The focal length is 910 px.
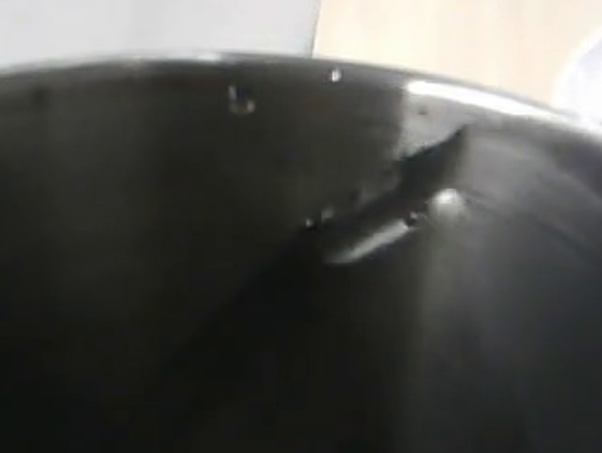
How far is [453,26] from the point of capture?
53.6 cm

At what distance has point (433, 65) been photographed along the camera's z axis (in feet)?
1.747

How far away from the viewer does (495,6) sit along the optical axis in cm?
51.1

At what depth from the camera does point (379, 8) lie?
620mm

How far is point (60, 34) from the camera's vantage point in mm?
529

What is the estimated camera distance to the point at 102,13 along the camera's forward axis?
561mm

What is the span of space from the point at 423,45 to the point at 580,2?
0.373ft

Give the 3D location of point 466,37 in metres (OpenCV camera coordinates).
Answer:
(0.091, -0.104, 0.520)

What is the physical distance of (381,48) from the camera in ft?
1.938

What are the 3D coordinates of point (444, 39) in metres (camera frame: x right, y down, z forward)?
(0.081, -0.107, 0.537)

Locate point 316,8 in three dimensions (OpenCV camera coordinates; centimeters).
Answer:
(1.1, -16.6, 70.5)

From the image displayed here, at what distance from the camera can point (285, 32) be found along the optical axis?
2.199ft

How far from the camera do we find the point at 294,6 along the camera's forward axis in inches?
27.19
